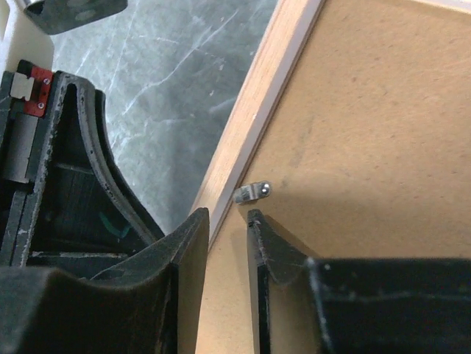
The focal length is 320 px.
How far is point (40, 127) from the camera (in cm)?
13.4
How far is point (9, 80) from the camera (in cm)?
11.9
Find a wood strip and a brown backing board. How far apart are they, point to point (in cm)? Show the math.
Wood strip: at (294, 15), depth ≈ 13.0 cm
Brown backing board: at (400, 156), depth ≈ 11.2 cm
Gap across the image ≈ 6.8 cm
Depth gap = 13.0 - 11.2 = 1.8 cm
Straight-line distance = √(gap across the image² + depth gap²) = √(6.8² + 1.8²) = 7.0 cm
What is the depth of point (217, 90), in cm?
18.6
